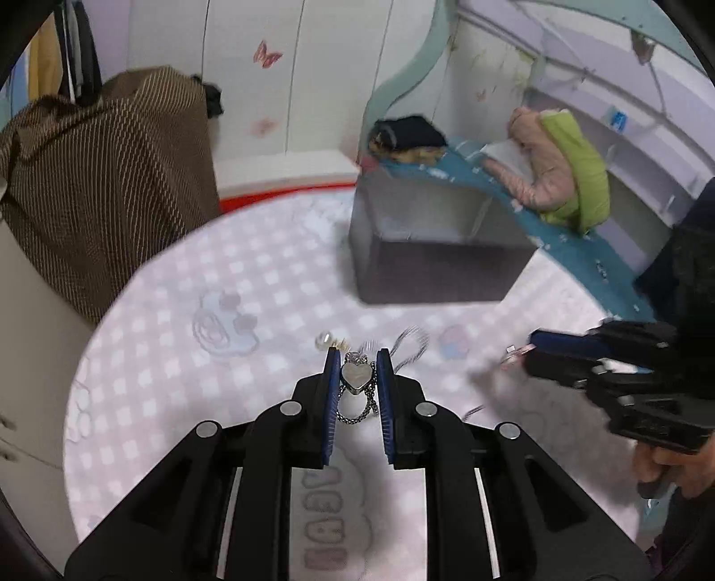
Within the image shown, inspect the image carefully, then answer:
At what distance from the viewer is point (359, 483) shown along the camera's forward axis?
125 millimetres

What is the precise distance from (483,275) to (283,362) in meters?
0.16

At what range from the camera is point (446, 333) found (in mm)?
204

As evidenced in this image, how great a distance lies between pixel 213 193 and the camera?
0.78m

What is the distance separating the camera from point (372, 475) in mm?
129

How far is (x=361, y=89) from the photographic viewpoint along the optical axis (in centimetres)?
105.9

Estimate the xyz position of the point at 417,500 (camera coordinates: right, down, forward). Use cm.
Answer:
(3.4, 12.2, 12.0)

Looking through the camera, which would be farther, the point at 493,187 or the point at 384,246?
the point at 493,187

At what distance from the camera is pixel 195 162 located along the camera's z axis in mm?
594

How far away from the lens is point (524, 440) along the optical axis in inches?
2.27

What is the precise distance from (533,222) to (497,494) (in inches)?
49.35

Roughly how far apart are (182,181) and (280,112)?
2.475 ft

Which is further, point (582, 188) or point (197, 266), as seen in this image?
point (582, 188)

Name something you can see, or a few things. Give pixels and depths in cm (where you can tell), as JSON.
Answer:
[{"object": "pearl charm", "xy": [323, 341]}, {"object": "silver heart pendant", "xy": [356, 376], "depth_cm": 12.0}]

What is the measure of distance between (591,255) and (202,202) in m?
1.57

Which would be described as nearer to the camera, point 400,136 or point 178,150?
point 178,150

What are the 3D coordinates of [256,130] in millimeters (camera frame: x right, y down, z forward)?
(-457, -708, 1035)

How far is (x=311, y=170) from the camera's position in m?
1.05
